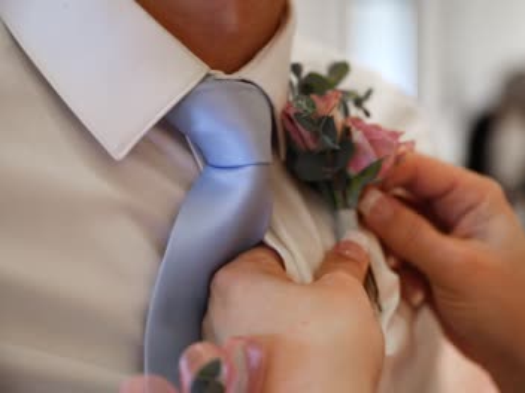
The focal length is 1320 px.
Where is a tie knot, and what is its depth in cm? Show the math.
Location: (227, 122)
Opposite edges: (182, 100), (270, 145)
Apparent size = √((270 − 182)² + (145 − 100)²) = 99 px
Real size ≈ 5.1 cm
Distance from the camera = focal length × real size ÷ apparent size = 1320 × 5.1 ÷ 99 = 68.0 cm
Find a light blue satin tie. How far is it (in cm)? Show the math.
Location: (211, 210)
Opposite edges: (166, 377), (246, 85)
Apparent size = √((246 − 166)² + (377 − 85)²) = 303 px
Real size ≈ 15.8 cm
Distance from the camera = focal length × real size ÷ apparent size = 1320 × 15.8 ÷ 303 = 68.8 cm
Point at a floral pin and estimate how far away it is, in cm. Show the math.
Location: (336, 145)
Opposite edges: (300, 64), (378, 305)
Apparent size = √((378 − 300)² + (305 − 64)²) = 253 px
Real size ≈ 14.4 cm
Distance from the camera = focal length × real size ÷ apparent size = 1320 × 14.4 ÷ 253 = 75.1 cm
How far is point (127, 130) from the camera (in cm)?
68.3
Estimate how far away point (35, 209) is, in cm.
67.2
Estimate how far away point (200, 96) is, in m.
0.684
